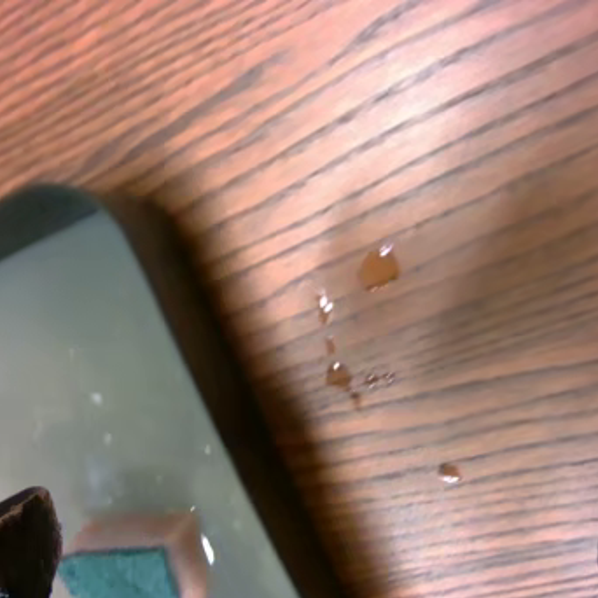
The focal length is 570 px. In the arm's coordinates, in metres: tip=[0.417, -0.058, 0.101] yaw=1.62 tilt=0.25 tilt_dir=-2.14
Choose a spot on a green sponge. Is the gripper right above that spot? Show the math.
Green sponge: pixel (119, 583)
Going straight down, the gripper lands at: (393, 329)
Gap right in the picture ≈ -0.098 m
Gap up in the picture ≈ -0.100 m
Picture right, in the arm's axes = (cos(yaw), sin(yaw)) = (cos(1.62), sin(1.62)) = (-0.049, 0.999)
Picture up, in the arm's axes = (-sin(yaw), cos(yaw)) = (-0.999, -0.049)
Move = gap right × picture right + gap up × picture up = -0.098 × (-0.049, 0.999) + (-0.100) × (-0.999, -0.049) = (0.105, -0.093) m
Target = tip + move = (0.417, -0.058) + (0.105, -0.093) = (0.522, -0.151) m
Distance to move = √(0.105² + (-0.093)²) = 0.140 m
Lined up (within 0.02 m)? 0.140 ≥ 0.02, so no
